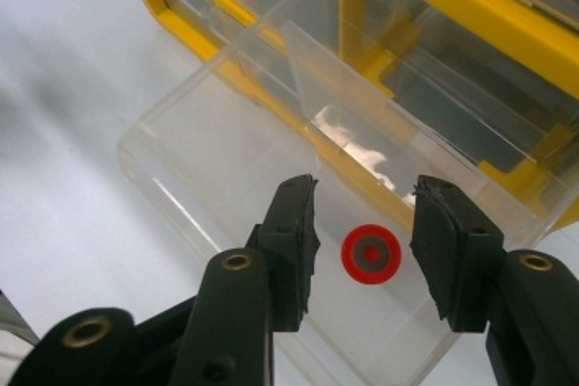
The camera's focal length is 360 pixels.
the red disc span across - 0.03 m
